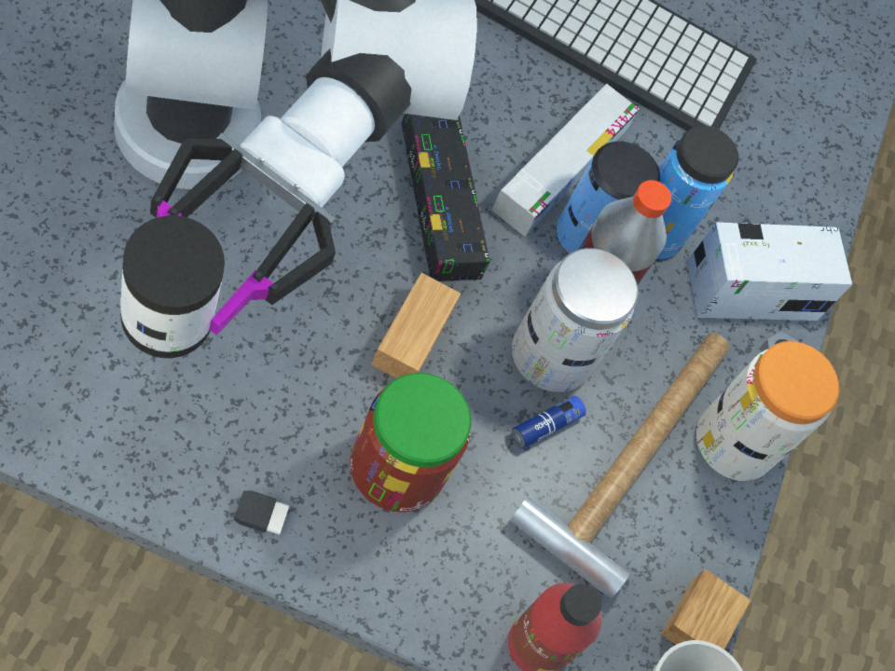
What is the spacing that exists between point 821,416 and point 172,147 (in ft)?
2.054

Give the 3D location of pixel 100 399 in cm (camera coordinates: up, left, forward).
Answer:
(-5.5, 29.7, 122.9)

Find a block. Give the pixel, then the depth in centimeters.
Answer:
(416, 327), 129.3 centimeters

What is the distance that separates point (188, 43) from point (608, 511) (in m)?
0.540

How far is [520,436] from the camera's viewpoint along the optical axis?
1284 mm

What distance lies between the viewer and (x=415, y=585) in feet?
3.991

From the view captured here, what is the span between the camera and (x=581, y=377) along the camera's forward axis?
1.308 meters

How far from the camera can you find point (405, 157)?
1414 mm

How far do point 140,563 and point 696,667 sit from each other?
1.058m

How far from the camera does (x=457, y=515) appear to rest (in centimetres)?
125.4

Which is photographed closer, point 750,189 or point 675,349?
point 675,349

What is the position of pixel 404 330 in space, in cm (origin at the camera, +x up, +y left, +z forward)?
(0.5, 3.9, 128.9)

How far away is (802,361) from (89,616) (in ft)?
3.778

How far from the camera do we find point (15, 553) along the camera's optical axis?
6.551ft

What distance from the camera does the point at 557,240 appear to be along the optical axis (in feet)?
4.624

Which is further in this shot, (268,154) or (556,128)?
(556,128)

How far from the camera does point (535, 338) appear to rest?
127.5cm
